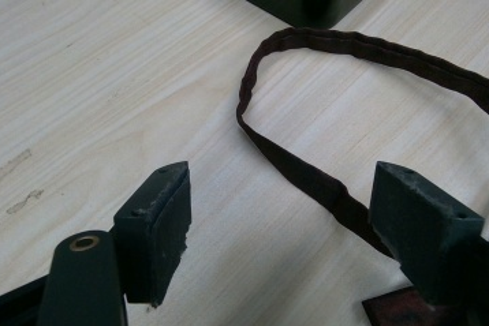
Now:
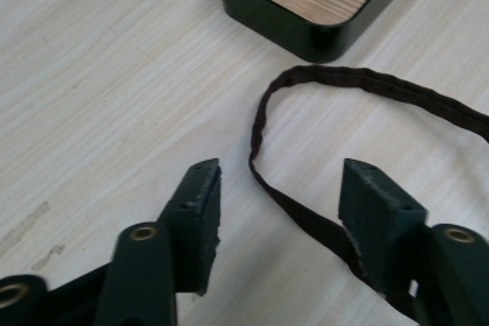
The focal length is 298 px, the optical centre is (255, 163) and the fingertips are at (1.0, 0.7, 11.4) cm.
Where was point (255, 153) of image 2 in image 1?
[243, 107]
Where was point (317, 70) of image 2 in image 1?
[308, 33]
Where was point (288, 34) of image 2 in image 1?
[282, 4]
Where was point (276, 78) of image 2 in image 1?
[267, 37]
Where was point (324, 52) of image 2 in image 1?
[317, 22]
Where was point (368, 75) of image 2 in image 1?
[358, 39]
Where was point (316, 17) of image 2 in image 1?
out of view
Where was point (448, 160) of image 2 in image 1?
[436, 121]
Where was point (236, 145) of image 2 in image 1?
[226, 101]
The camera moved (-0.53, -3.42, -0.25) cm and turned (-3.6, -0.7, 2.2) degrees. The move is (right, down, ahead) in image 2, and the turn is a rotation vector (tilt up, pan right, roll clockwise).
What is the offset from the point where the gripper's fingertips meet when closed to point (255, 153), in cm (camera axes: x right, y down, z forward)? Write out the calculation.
Match in image 1: (243, 107)
Lens distortion: small
With the camera's turn undone = (243, 107) rotated by (3.6, 0.7, -2.2) degrees = (244, 88)
Parallax in y = 88 - 153 = -65 px
Pixels from centre = 88 - 163 = -75 px
Depth = (focal length * move down - pixels from centre * move ahead) / parallax = (298 * (-3.42) - (-75) * (-0.25)) / (-65) = (-1019.16 - 18.75) / (-65) = -1037.91 / (-65) = 16.0 cm
Right of the camera = (x - centre x) * depth / focal length = (255 - 255) * 16.0 / 298 = 0.0 cm
Down from the camera = (y - centre y) * depth / focal length = (153 - 163) * 16.0 / 298 = -0.5 cm
Offset = (right, down, depth) - fingertips = (0.0, -0.5, 16.0) - (1.0, 0.7, 11.4) = (-1.0, -1.2, 4.6) cm
Between the fingers? no
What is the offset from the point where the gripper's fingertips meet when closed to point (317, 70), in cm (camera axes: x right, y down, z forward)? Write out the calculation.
Match in image 1: (308, 33)
Lens distortion: small
With the camera's turn undone = (308, 33) rotated by (3.6, 0.7, -2.2) degrees = (308, 8)
Parallax in y = 8 - 70 = -62 px
Pixels from centre = 8 - 163 = -155 px
Depth = (focal length * move down - pixels from centre * move ahead) / parallax = (298 * (-3.42) - (-155) * (-0.25)) / (-62) = (-1019.16 - 38.75) / (-62) = -1057.91 / (-62) = 17.1 cm
Right of the camera = (x - centre x) * depth / focal length = (317 - 255) * 17.1 / 298 = 3.6 cm
Down from the camera = (y - centre y) * depth / focal length = (70 - 163) * 17.1 / 298 = -5.3 cm
Offset = (right, down, depth) - fingertips = (3.6, -5.3, 17.1) - (1.0, 0.7, 11.4) = (2.6, -6.0, 5.7) cm
Between the fingers? no
